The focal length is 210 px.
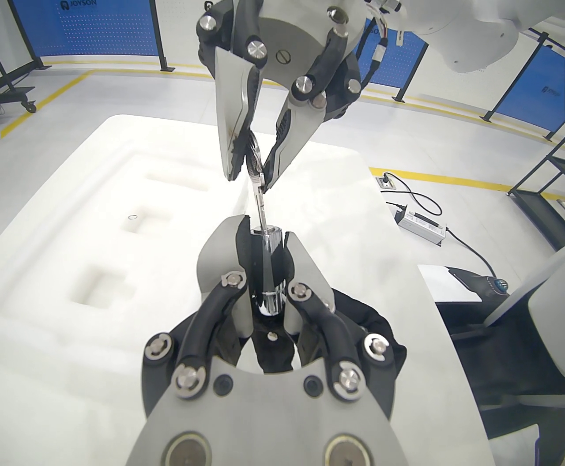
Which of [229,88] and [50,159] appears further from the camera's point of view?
[50,159]

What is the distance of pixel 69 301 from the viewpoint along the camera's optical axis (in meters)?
0.191

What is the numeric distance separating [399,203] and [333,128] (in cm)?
99.0

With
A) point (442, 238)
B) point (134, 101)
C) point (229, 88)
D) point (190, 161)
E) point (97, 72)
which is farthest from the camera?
point (97, 72)

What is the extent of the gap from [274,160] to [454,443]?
1.057 feet

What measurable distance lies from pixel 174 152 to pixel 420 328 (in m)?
0.449

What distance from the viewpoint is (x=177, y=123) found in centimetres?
46.4

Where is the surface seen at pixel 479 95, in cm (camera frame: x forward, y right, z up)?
(249.9, 275.1, 186.4)

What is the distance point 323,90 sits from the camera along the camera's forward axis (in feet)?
0.367

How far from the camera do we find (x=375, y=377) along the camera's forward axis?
0.207 ft

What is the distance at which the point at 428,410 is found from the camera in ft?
0.671

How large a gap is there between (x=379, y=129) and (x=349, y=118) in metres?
0.317

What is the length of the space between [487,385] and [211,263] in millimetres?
723

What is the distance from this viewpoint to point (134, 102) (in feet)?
5.736

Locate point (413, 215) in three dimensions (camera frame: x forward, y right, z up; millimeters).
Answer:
(1196, 831, 126)

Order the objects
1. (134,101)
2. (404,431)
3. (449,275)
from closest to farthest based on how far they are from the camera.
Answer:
1. (404,431)
2. (449,275)
3. (134,101)

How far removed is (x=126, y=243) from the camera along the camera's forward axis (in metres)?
0.239

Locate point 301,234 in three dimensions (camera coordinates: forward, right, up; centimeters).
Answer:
(33.3, 5.0, 0.4)

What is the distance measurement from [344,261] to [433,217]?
1.382 metres

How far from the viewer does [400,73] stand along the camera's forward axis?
2363mm

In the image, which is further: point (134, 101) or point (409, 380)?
point (134, 101)

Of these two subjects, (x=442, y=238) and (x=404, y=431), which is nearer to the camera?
(x=404, y=431)

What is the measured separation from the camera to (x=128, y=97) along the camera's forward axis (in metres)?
1.788
